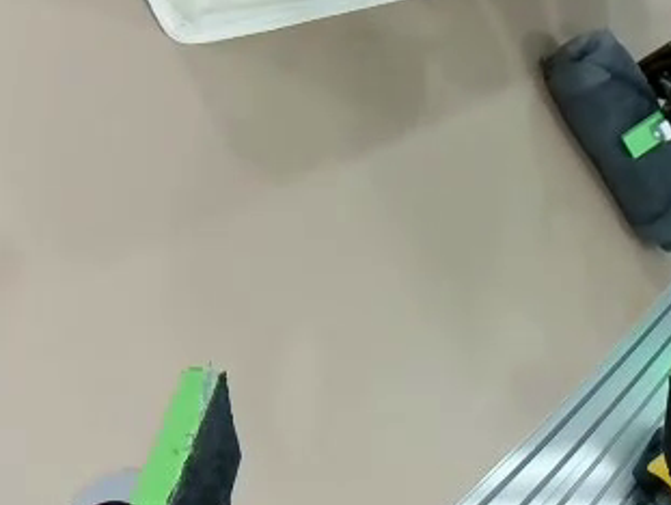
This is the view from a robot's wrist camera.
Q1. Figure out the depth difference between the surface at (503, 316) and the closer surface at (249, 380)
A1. 12.5 cm

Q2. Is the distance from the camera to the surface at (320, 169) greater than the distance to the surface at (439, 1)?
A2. Nope

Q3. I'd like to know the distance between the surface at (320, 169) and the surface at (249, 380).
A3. 14.4 cm

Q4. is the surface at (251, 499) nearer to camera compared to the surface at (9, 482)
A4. Nope

